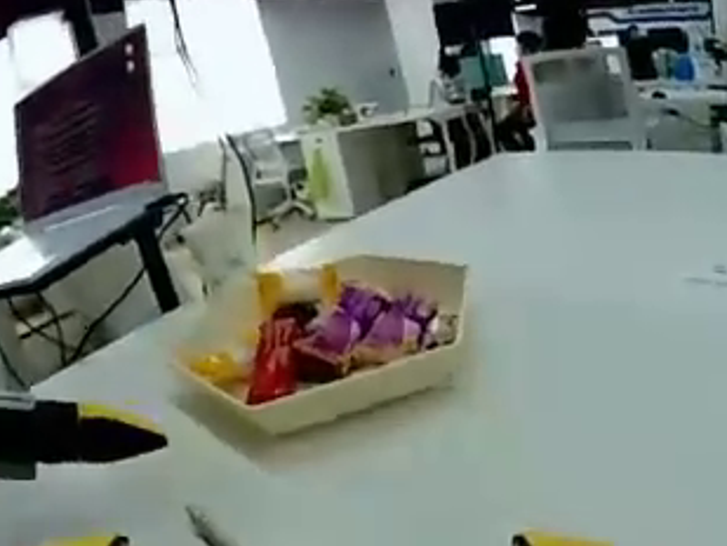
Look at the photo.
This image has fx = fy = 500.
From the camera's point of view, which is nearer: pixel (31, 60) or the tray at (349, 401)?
The tray at (349, 401), by the look of it.

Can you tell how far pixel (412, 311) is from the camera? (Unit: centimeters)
About 33.3 centimeters from the camera.

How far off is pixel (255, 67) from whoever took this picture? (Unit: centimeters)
Looks like 513.1 centimeters.

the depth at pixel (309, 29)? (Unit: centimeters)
Roughly 537.8 centimeters from the viewpoint.

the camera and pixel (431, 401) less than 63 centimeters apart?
Yes

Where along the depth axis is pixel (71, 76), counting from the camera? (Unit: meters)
0.625 meters or so.

